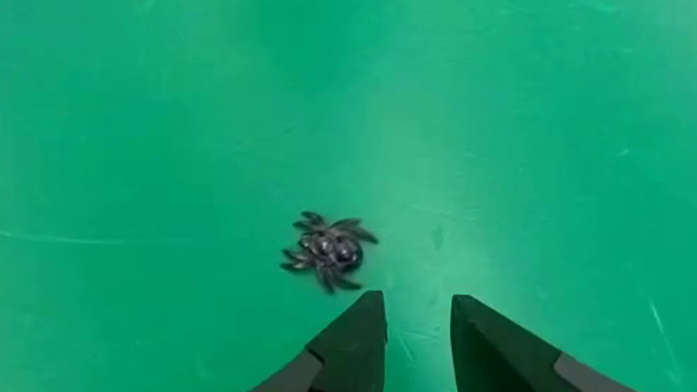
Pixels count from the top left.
Distance from the fingertips to the black spider trinket: 6.2 cm.
